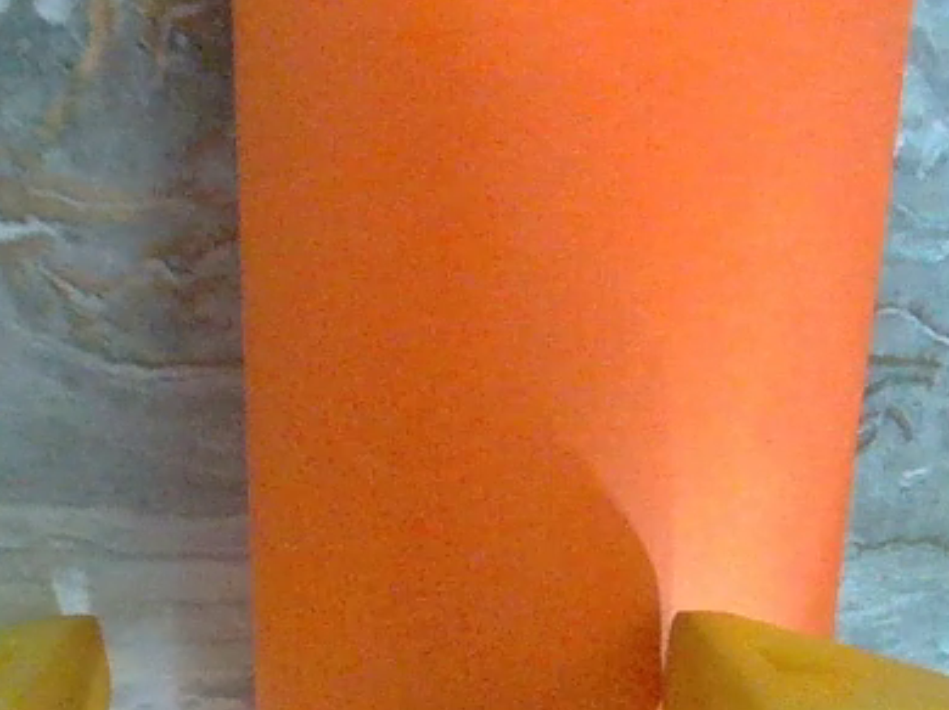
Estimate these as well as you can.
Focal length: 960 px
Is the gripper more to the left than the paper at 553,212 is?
Yes
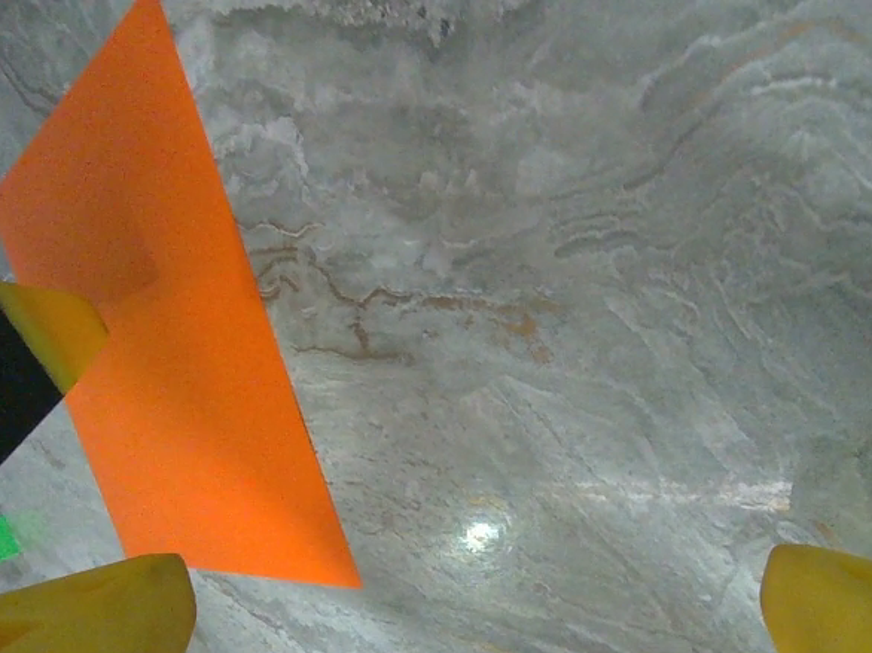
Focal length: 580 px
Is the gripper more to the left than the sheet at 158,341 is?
No
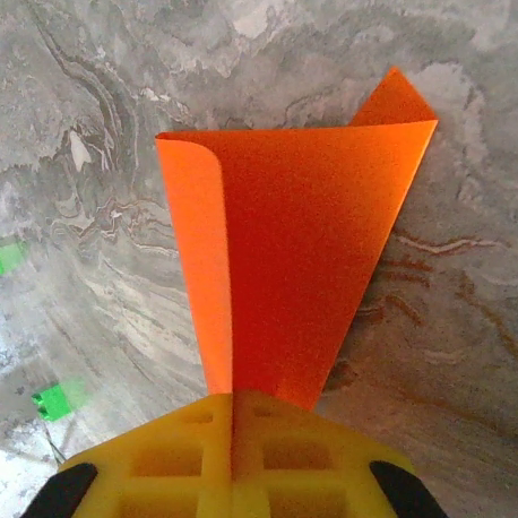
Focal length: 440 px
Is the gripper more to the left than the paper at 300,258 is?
Yes
